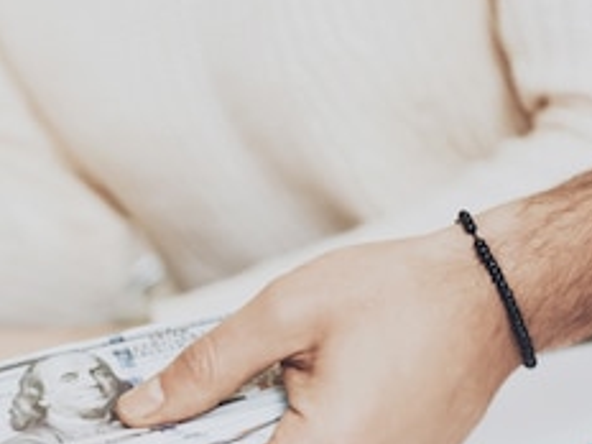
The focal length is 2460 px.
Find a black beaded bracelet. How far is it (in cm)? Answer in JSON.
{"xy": [503, 289], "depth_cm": 99.9}
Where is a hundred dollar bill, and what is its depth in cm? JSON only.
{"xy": [31, 399], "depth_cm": 98.9}
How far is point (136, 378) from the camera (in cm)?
99.3
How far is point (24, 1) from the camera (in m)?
1.340
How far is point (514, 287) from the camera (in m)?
1.003
